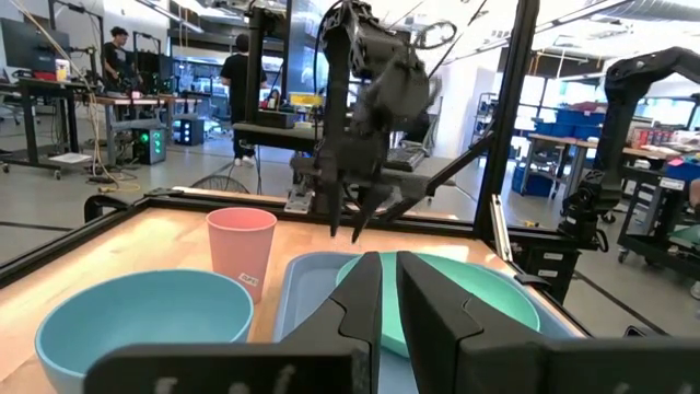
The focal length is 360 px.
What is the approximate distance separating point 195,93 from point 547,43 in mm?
5220

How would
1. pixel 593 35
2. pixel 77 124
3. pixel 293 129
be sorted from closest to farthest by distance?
pixel 293 129
pixel 77 124
pixel 593 35

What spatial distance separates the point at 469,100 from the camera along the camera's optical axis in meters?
5.09

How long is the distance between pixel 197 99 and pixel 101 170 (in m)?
1.90

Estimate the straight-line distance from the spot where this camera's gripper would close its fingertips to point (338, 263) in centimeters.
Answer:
47.4

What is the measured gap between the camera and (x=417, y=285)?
0.269 ft

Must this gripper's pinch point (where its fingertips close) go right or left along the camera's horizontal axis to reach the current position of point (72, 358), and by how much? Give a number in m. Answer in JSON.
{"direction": "left", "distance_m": 0.224}

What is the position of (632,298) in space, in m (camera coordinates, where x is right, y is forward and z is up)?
(2.089, 2.615, -0.728)

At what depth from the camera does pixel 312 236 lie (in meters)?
0.70

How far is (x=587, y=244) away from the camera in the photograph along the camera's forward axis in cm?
83.8

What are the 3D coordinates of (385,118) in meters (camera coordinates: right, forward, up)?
(0.038, 0.412, 0.095)

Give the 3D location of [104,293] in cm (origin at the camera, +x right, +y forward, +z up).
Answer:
(-22.1, 31.2, -8.3)

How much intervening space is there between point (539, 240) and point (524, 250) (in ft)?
0.13

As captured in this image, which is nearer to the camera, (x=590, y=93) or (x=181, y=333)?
(x=181, y=333)

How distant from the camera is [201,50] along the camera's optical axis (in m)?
5.26

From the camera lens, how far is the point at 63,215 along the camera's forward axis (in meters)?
2.73

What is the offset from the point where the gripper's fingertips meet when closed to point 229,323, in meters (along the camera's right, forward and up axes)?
(-0.129, 0.229, -0.099)

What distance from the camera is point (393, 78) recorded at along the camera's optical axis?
0.40 m

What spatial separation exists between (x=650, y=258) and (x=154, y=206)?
403.1cm

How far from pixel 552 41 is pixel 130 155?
19.413ft

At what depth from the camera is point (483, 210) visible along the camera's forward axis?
0.79 meters

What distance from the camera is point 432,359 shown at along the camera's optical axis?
73 mm

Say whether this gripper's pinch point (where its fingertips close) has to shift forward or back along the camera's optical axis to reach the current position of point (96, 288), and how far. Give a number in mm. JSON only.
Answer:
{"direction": "forward", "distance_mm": 197}

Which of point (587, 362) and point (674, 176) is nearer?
point (587, 362)

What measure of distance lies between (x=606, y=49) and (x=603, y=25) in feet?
1.07

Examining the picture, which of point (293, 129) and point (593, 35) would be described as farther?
point (593, 35)

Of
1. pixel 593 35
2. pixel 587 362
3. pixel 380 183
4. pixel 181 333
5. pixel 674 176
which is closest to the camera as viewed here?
pixel 587 362
